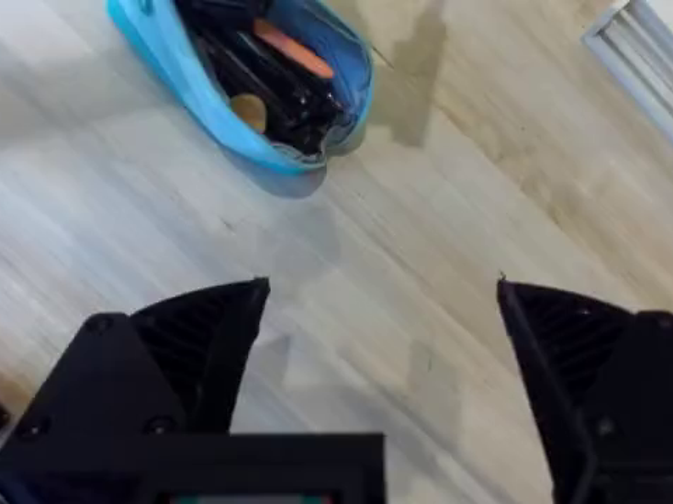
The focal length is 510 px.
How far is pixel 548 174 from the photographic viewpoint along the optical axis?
1.569 ft

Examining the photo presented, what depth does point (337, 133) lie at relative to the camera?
408 millimetres

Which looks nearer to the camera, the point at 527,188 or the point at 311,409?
the point at 311,409

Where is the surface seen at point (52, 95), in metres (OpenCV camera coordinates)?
(-0.223, -0.124, 0.422)

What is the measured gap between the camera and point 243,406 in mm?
409

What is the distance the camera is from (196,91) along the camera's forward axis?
38.0 cm

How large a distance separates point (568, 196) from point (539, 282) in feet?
0.300

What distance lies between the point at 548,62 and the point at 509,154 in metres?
0.114

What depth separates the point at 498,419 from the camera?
1.418 feet

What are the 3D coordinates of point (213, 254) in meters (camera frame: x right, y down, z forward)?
(-0.098, 0.002, 0.422)

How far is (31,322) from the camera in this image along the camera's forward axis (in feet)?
1.297

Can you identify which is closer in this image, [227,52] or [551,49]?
[227,52]

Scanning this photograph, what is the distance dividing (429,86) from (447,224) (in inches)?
5.28

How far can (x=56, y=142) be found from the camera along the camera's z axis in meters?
0.417

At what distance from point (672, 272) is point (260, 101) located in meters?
0.420

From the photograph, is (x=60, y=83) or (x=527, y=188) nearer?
(x=60, y=83)

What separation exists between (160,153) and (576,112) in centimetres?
39.3

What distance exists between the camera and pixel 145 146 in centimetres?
42.7

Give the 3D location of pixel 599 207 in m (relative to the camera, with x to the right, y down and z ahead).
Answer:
(0.256, -0.043, 0.480)

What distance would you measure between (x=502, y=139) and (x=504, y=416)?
254mm

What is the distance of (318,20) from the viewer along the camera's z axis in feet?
1.224
